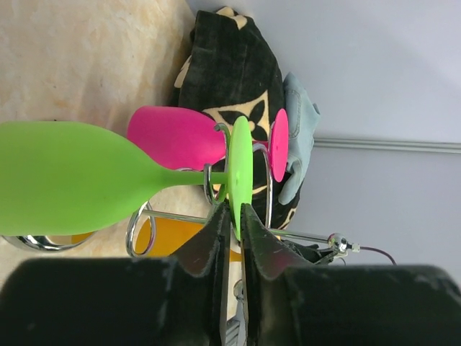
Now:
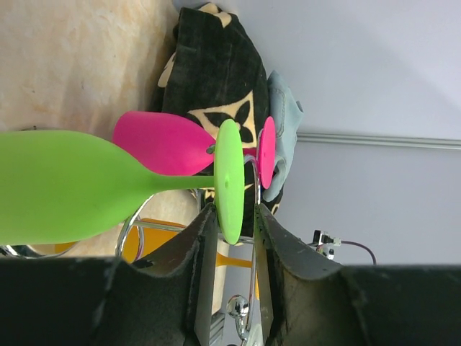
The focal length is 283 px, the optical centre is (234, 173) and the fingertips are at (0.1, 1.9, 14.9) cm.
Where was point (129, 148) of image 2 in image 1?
[141, 143]
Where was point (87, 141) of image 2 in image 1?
[98, 134]
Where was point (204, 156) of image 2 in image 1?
[216, 151]
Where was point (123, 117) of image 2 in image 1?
[137, 112]
